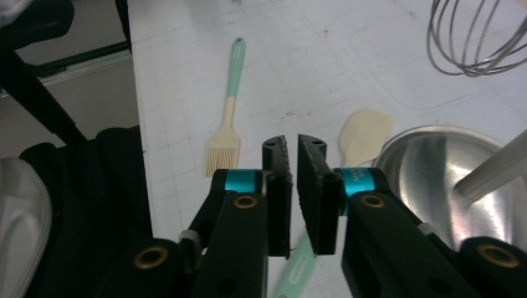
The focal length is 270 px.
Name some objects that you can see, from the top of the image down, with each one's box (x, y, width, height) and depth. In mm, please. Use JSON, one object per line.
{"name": "metal whisk", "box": [426, 0, 101, 77], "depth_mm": 325}
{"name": "black chair", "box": [0, 0, 86, 144], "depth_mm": 403}
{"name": "white utensil handle", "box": [221, 96, 15, 32], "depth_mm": 297}
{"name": "green spatula", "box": [273, 109, 120, 189], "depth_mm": 270}
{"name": "metal bowl", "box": [374, 127, 153, 124], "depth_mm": 245}

